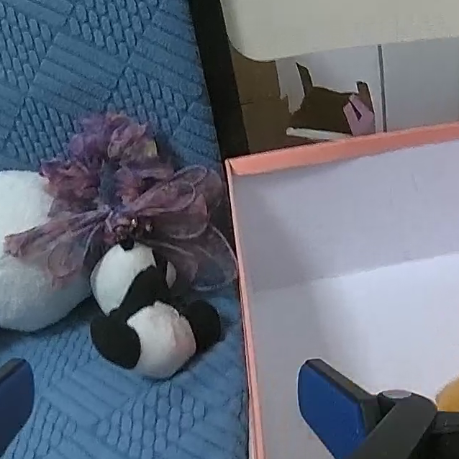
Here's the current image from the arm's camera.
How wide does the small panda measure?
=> I'd estimate 0.098 m.
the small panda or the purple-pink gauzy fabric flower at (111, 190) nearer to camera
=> The small panda is closer to the camera.
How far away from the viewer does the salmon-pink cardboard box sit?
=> 0.406 m.
